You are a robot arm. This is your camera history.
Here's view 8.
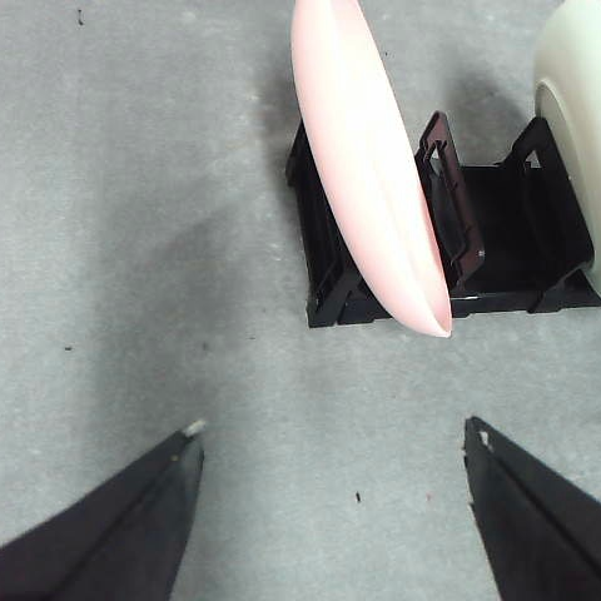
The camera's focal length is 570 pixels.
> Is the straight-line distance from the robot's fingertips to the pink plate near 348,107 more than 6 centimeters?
yes
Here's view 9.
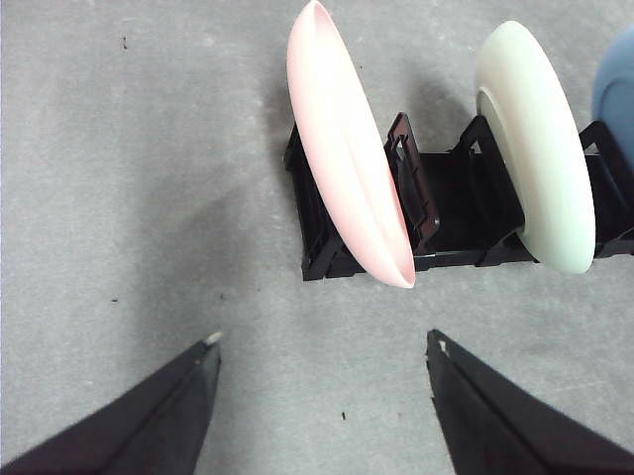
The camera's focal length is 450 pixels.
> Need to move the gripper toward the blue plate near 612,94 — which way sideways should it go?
right
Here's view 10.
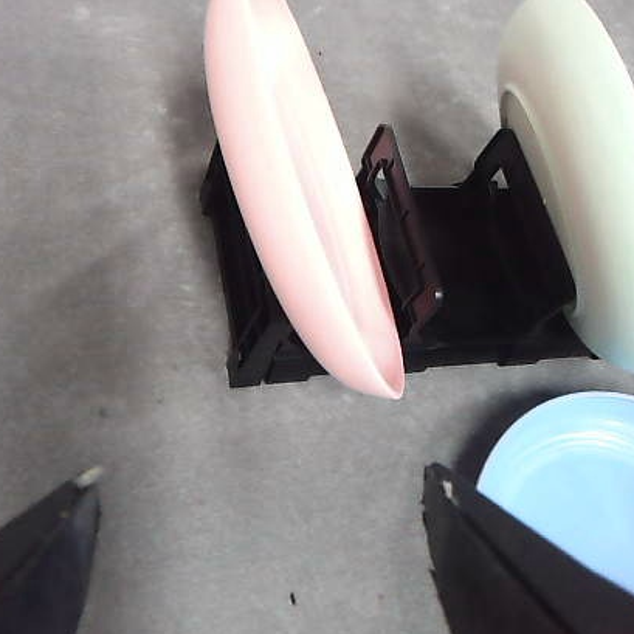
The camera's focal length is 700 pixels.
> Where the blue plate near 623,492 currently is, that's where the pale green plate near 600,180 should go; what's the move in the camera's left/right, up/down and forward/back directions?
right by 6.6 centimeters, down by 14.6 centimeters, forward by 11.3 centimeters
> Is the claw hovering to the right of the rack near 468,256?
no
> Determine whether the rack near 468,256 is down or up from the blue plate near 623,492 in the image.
up
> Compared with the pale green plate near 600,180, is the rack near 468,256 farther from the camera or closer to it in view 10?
farther
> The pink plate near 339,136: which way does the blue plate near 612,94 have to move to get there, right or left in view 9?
left
